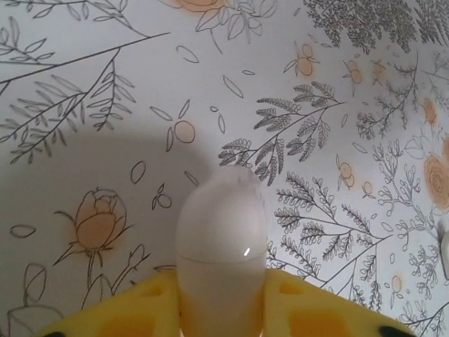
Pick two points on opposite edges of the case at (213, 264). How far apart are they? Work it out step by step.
Real size ≈ 2.0 cm
Opposite edges: (176, 264), (265, 264)
Size in pixels = 265 − 176 = 89 px
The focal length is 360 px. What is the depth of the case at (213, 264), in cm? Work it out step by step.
Distance = focal length × real size / size in pixels = 360 × 2.0 / 89 = 8.1 cm
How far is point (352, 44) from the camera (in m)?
0.23
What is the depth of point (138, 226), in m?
0.12
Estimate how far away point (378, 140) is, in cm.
21.7
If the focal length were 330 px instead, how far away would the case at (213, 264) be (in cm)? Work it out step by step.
Distance = focal length × real size / size in pixels = 330 × 2.0 / 89 = 7.4 cm
